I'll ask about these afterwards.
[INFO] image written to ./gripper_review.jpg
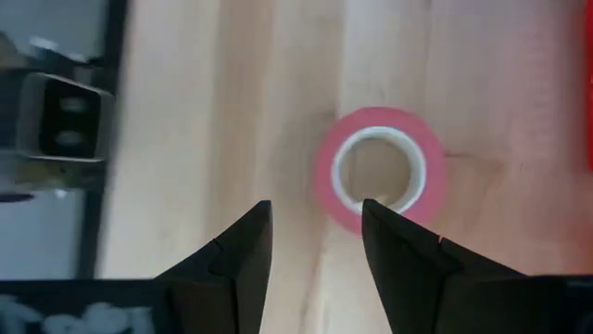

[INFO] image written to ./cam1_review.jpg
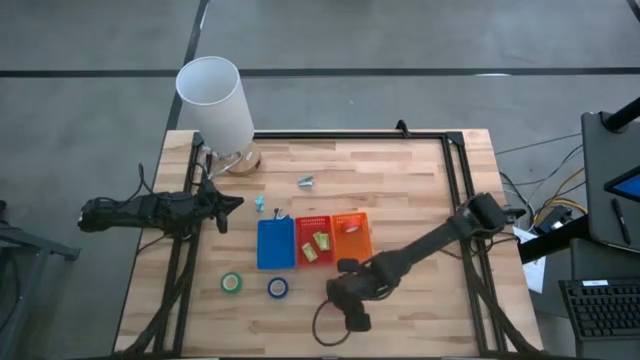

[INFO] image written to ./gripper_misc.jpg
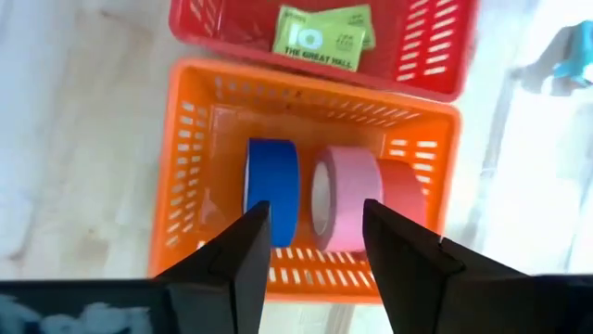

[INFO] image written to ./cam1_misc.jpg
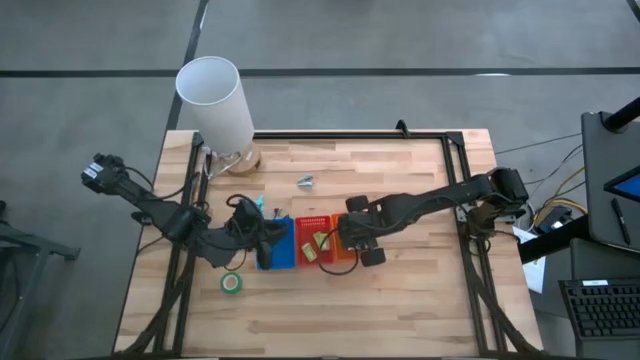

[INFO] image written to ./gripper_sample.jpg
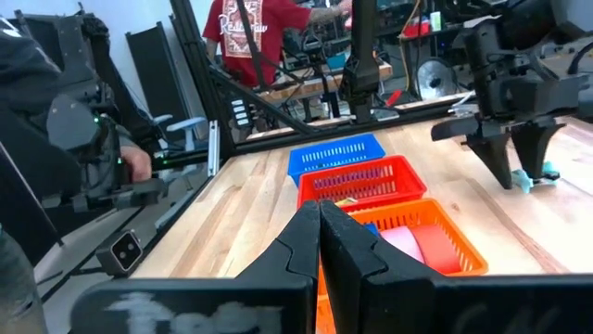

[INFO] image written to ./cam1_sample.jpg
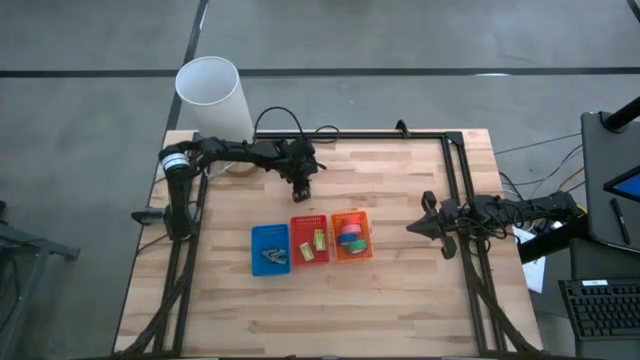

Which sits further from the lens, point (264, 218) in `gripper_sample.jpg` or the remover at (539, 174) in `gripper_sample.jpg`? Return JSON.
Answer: {"estimate": "point (264, 218) in `gripper_sample.jpg`"}
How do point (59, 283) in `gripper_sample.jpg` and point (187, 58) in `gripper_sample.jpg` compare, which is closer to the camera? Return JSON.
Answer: {"estimate": "point (187, 58) in `gripper_sample.jpg`"}
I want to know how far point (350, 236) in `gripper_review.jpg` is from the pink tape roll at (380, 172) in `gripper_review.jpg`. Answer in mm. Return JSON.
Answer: {"estimate_mm": 39}
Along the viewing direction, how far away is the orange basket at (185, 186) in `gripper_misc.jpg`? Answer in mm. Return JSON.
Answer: {"estimate_mm": 162}
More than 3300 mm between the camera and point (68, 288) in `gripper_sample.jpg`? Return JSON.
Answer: {"estimate": false}
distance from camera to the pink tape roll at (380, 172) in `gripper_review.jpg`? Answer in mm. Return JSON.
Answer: {"estimate_mm": 165}
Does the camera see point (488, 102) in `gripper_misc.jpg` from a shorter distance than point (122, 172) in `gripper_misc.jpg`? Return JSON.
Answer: {"estimate": false}
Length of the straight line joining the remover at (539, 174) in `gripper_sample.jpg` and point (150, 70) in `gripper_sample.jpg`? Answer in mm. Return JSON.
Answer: {"estimate_mm": 3851}
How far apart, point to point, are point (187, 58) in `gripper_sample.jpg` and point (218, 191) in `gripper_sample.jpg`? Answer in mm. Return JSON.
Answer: {"estimate_mm": 348}
